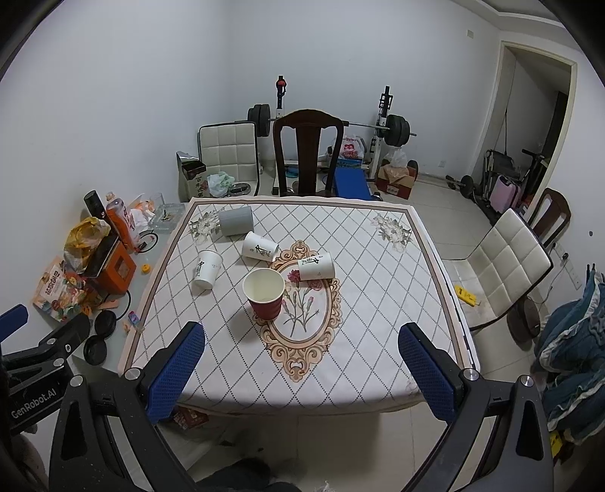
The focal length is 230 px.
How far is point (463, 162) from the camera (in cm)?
237.5
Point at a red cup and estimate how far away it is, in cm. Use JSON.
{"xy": [263, 284], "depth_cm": 49.2}
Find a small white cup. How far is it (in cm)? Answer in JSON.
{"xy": [316, 267], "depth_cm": 58.1}
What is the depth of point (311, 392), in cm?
42.4
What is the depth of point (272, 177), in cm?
240.6
